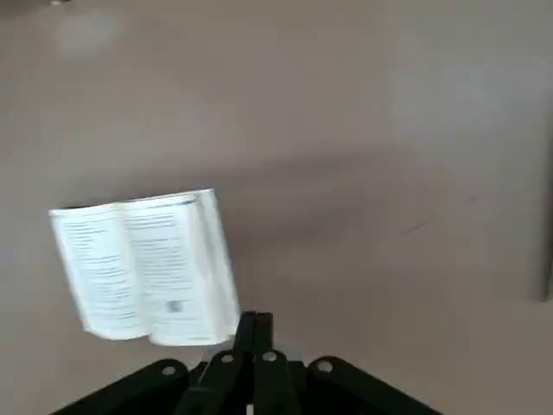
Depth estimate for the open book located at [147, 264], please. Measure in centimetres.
Approx. 52.3 centimetres.
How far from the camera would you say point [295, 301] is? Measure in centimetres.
Approx. 49.6 centimetres.
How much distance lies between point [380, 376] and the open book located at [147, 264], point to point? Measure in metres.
Approx. 0.388 metres.
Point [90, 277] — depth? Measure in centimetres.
Approx. 57.9 centimetres.
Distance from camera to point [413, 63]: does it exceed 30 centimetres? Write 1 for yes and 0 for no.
1
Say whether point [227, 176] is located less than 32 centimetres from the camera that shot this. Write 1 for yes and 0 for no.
0
